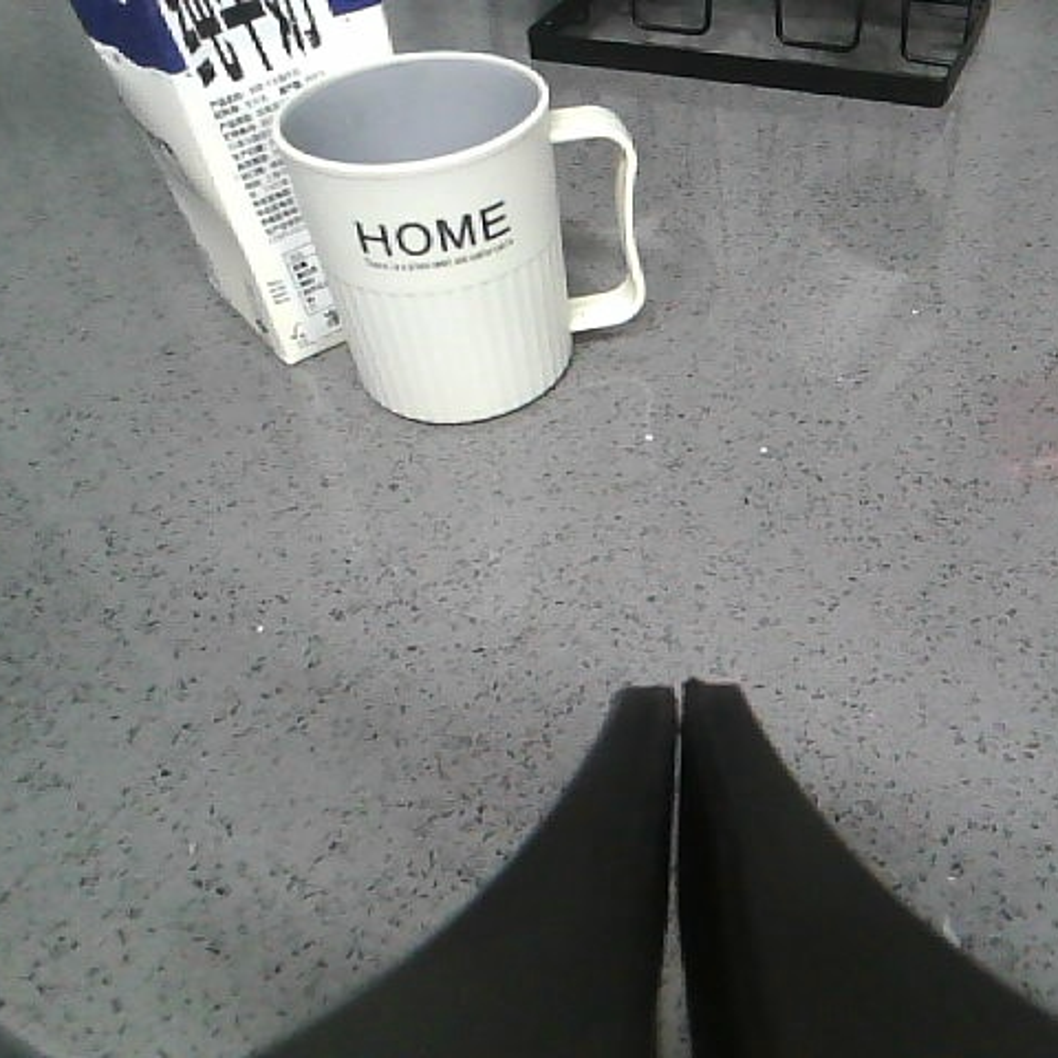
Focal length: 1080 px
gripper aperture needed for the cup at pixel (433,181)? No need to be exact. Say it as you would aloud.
Four inches
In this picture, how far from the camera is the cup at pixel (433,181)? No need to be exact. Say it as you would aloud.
Twelve inches
